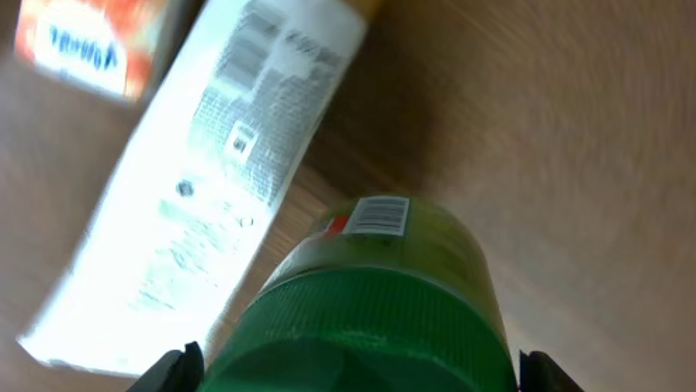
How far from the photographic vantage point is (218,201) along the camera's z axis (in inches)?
6.76

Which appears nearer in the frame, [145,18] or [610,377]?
[145,18]

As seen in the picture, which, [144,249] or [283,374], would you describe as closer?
[283,374]

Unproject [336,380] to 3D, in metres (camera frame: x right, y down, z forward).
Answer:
(-0.002, 0.029, 0.071)

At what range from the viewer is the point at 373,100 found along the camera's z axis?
0.634 feet

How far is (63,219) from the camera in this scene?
216 millimetres

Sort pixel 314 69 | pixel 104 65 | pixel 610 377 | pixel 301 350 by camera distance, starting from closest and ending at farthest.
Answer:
pixel 301 350, pixel 314 69, pixel 104 65, pixel 610 377

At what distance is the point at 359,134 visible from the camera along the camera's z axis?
0.646ft

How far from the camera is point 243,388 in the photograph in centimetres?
7.3

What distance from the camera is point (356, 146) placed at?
19.8cm

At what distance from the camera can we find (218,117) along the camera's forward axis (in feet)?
0.52

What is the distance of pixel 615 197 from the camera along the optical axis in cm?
19.4

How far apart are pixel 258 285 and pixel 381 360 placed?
0.15 m

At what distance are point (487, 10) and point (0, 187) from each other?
0.23 m

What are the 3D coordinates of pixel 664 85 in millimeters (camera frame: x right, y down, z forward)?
(128, -45, 184)

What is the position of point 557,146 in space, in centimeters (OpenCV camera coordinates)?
(8.8, -2.1, 19.2)

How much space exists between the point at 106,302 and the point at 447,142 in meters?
0.16

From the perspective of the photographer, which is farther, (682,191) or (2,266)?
(2,266)

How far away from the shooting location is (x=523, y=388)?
8.2cm

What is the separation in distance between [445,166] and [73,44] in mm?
152

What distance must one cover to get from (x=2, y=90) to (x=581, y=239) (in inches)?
10.47

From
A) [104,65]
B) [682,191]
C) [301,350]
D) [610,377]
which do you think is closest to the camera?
[301,350]

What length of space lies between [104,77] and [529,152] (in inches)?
6.76
